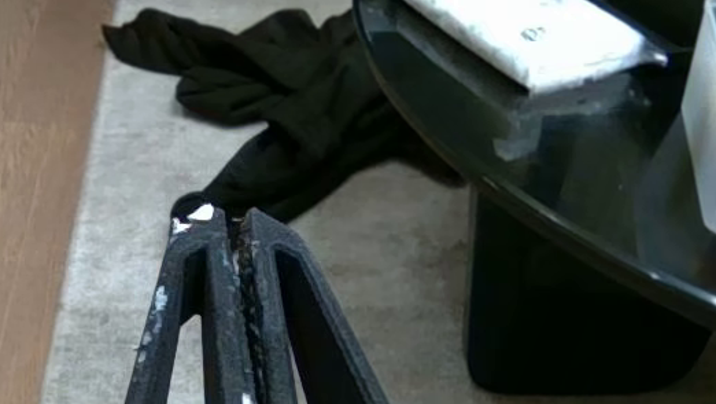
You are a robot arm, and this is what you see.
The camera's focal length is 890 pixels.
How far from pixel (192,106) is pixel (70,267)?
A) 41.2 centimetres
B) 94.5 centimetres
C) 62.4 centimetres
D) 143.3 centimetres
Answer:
A
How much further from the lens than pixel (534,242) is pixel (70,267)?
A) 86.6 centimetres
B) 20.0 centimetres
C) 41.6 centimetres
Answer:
B
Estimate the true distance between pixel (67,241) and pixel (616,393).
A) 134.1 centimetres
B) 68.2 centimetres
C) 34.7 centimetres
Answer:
B
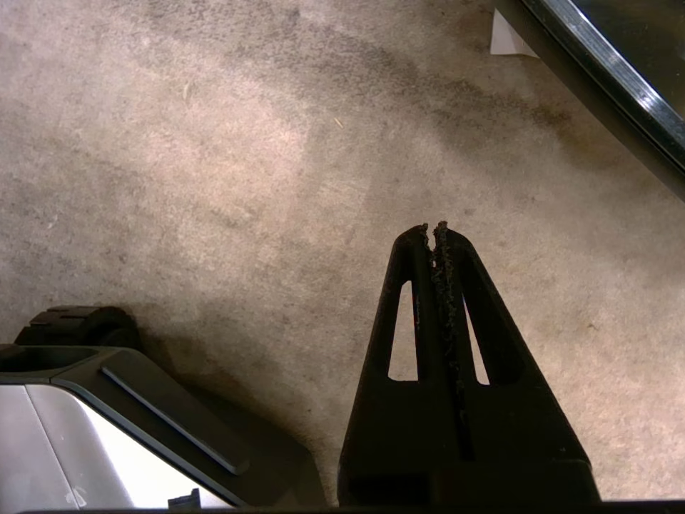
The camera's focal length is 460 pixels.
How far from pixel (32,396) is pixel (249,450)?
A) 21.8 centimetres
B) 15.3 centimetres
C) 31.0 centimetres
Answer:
B
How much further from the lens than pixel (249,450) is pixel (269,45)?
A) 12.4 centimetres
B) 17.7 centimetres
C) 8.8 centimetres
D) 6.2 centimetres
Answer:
A
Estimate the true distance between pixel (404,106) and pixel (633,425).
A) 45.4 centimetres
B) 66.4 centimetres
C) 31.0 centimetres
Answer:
A
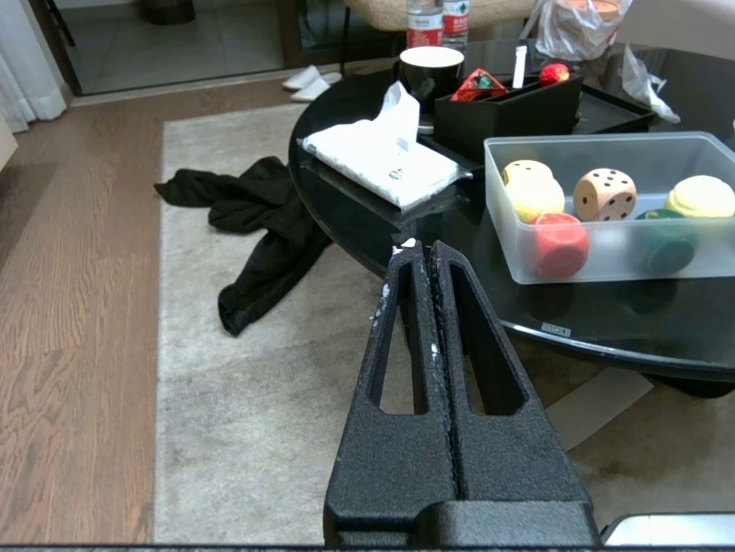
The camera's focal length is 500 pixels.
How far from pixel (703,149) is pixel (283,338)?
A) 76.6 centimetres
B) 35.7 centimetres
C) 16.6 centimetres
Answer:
A
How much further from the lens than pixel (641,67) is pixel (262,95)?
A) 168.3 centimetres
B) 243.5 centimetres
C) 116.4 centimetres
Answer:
C
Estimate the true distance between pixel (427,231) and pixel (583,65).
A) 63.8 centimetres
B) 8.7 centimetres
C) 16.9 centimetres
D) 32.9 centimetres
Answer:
A
